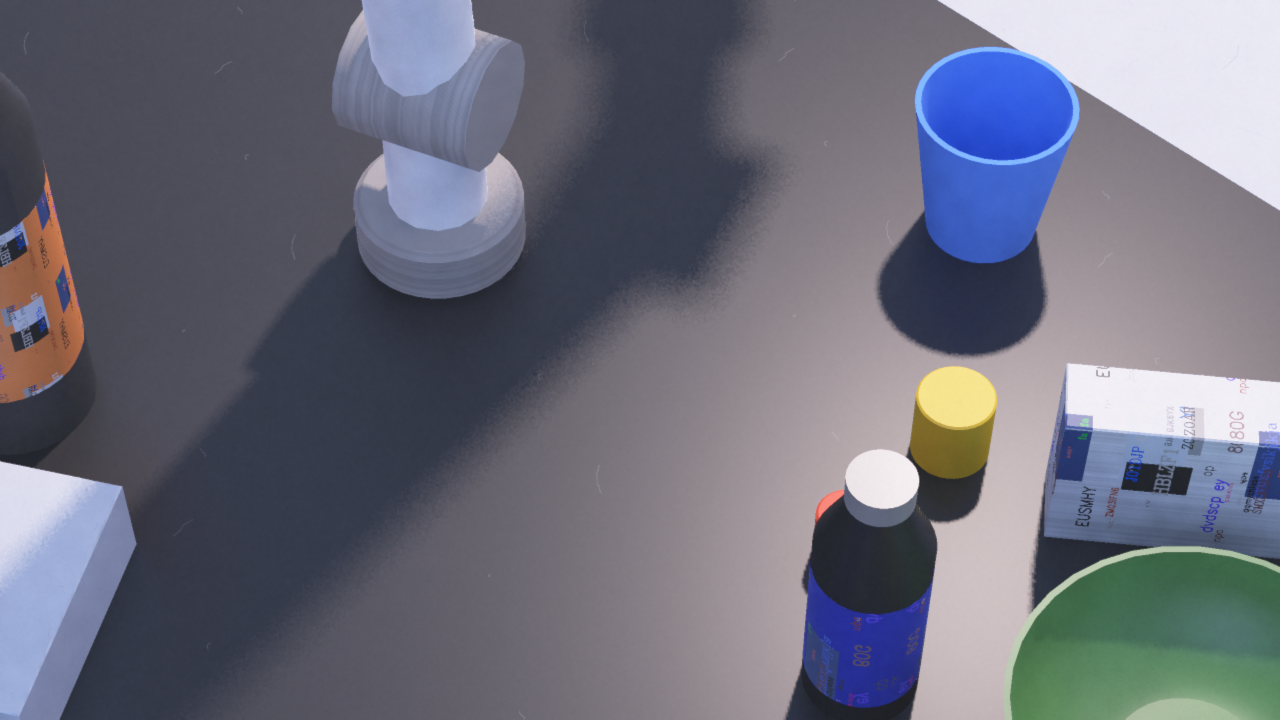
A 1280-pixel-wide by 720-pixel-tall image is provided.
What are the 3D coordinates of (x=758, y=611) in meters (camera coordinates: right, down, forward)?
(0.054, 0.115, 1.272)

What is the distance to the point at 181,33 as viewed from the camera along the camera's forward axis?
1.509m

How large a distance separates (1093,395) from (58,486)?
0.470 metres

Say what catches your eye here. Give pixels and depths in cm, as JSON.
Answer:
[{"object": "cup", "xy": [992, 125], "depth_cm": 141.0}, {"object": "bottle", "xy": [869, 593], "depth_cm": 115.3}]

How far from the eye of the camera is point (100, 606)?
1.261 m

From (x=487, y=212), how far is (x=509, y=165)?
3.5 centimetres

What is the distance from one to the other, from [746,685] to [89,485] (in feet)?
1.021

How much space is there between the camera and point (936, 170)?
1.359 metres

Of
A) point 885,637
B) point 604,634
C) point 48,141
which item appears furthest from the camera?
point 48,141

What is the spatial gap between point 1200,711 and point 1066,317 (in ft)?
0.769

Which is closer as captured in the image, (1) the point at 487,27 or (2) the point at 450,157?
(2) the point at 450,157

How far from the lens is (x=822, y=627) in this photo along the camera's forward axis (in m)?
1.191

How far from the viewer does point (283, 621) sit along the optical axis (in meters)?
1.268

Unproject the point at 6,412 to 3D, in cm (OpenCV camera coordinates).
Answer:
(-29.8, 2.5, 130.3)

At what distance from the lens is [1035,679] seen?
1217mm

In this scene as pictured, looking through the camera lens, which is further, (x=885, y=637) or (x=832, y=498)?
(x=832, y=498)

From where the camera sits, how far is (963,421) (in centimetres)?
129.0

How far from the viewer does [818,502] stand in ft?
4.300
